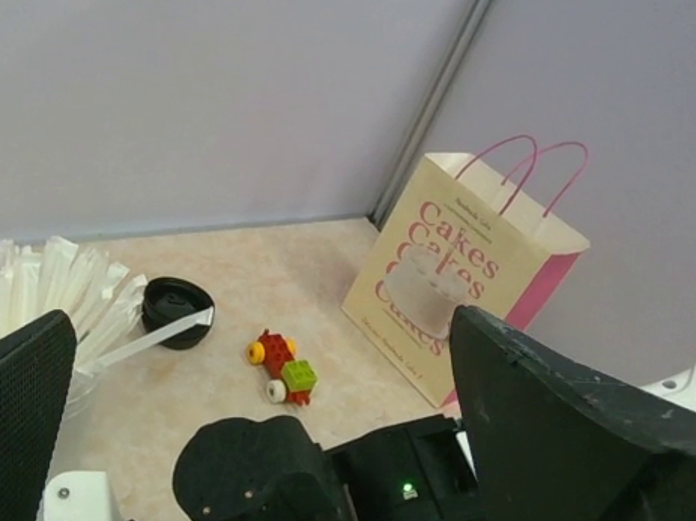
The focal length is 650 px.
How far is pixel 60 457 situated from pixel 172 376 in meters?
0.216

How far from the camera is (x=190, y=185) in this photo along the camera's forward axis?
98.6 centimetres

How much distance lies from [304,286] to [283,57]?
348mm

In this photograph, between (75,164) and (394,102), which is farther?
(394,102)

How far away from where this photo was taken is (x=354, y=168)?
3.946 feet

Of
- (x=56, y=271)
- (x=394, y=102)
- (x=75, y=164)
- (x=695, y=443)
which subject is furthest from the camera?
(x=394, y=102)

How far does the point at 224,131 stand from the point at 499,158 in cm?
45.8

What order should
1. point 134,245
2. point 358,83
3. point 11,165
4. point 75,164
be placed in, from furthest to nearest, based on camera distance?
point 358,83
point 134,245
point 75,164
point 11,165

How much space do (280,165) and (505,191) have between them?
385 mm

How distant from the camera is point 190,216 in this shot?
3.383 ft

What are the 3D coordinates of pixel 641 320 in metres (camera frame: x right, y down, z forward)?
(0.406, 0.083, 0.972)

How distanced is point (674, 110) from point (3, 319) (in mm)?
851

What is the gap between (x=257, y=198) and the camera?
1.100m

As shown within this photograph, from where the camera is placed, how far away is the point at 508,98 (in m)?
1.082

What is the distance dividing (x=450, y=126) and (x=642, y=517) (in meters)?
1.138

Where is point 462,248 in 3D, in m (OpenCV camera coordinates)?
(0.141, -0.016, 0.852)

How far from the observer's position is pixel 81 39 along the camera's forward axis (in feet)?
2.406

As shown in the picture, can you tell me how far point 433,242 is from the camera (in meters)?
0.880

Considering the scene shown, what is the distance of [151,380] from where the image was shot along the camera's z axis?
752 mm

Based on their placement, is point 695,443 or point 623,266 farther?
point 623,266

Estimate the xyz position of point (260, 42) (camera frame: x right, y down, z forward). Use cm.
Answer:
(-12.3, -30.6, 89.4)

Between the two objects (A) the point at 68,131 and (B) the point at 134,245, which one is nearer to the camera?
(A) the point at 68,131

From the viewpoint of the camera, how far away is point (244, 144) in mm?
1001
